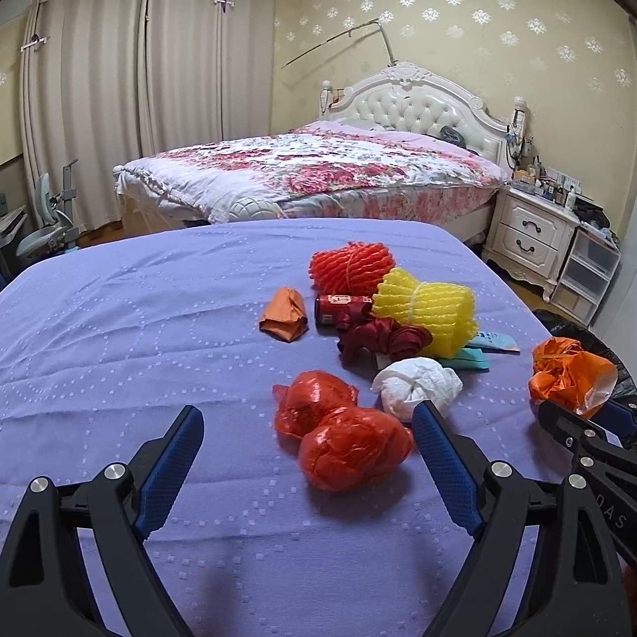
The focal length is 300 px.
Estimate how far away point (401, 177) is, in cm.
82.0
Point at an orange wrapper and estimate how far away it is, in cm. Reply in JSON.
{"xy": [284, 319], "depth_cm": 23.0}
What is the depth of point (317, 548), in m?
0.12
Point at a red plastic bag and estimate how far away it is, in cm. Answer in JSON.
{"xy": [355, 448], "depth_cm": 12.0}
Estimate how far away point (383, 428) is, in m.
0.12
